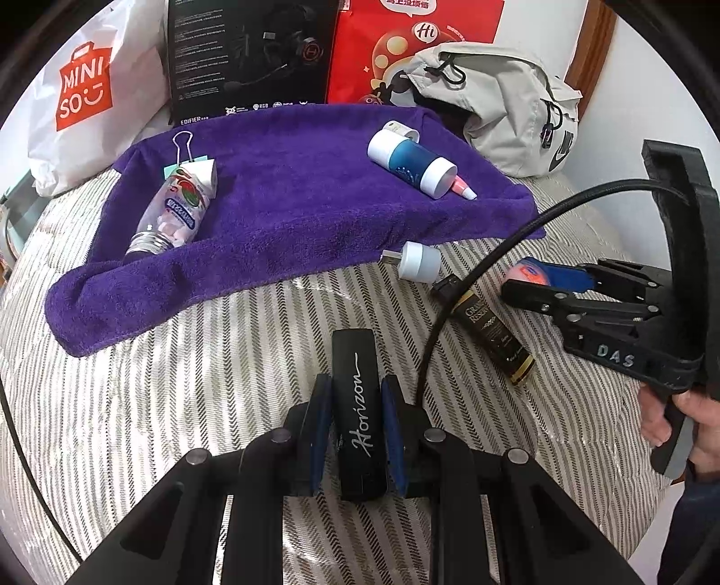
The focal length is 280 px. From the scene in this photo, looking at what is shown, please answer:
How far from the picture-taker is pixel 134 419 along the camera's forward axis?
100mm

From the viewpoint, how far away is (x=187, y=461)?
0.06m

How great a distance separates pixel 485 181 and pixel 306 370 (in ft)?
0.76

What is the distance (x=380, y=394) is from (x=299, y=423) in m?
0.04

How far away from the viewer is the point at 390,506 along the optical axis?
0.324 ft

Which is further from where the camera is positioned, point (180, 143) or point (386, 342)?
point (180, 143)

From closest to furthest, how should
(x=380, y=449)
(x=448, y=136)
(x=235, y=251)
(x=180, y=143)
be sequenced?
(x=380, y=449) → (x=235, y=251) → (x=180, y=143) → (x=448, y=136)

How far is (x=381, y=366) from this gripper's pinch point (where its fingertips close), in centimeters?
1.6

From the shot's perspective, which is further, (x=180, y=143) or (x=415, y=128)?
(x=415, y=128)

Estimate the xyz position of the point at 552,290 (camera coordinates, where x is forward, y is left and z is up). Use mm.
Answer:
(134, -117, 13)

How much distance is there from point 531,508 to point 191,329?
0.16 meters

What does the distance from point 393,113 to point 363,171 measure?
0.13m

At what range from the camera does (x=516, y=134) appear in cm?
23.7

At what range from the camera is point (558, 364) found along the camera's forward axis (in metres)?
0.15

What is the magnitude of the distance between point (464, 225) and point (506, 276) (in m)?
0.05

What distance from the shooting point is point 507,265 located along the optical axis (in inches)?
7.58

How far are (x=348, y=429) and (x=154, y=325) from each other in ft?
0.39

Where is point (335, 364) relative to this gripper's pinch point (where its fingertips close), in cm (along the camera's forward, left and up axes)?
(-0.9, 0.9, 1.2)

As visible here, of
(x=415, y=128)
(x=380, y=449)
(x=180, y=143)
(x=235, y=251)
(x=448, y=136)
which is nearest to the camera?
(x=380, y=449)

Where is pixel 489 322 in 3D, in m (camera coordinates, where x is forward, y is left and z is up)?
(0.148, -0.078, -0.006)

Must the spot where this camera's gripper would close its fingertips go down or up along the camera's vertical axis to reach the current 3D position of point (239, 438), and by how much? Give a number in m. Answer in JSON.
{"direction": "down", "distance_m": 0.022}

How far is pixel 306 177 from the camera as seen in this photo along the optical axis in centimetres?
20.6

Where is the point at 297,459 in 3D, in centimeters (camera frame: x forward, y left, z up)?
(7.1, 1.7, -4.3)

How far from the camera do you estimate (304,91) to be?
0.27 meters

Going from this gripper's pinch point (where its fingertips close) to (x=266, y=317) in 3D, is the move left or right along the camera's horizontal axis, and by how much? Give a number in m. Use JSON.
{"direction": "left", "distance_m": 0.047}

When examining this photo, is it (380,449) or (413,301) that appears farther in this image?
(413,301)

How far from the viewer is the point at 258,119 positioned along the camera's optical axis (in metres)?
0.22
